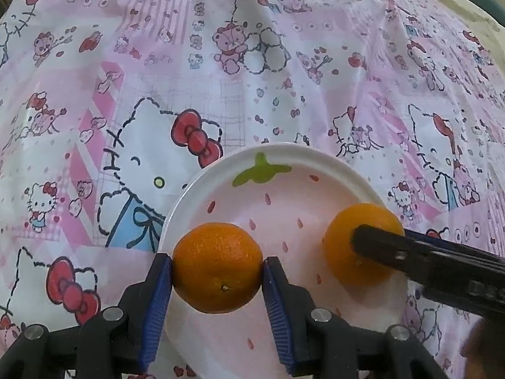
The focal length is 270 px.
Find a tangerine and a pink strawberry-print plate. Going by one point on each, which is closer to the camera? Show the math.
Tangerine: pixel (217, 262), depth ≈ 11.0 cm
Pink strawberry-print plate: pixel (281, 192), depth ≈ 21.8 cm
Comparison: 11.0 < 21.8
Closer: tangerine
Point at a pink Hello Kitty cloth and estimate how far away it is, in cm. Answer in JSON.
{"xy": [175, 43], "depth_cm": 26.3}
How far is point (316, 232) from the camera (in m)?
0.212
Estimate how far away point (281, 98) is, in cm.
24.3
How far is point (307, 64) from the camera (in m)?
0.284
